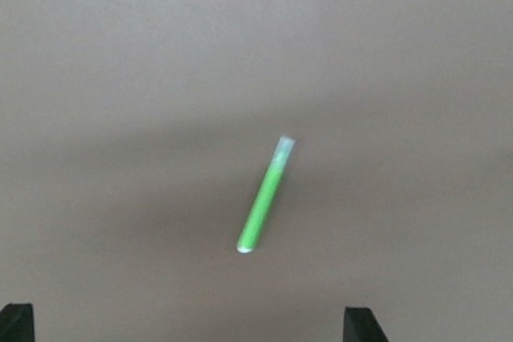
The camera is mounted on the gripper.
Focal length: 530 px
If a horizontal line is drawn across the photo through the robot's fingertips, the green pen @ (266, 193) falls above it.
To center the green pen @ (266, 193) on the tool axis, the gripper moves 5 cm to the right and 5 cm down.
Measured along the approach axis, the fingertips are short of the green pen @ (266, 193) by 39 cm.
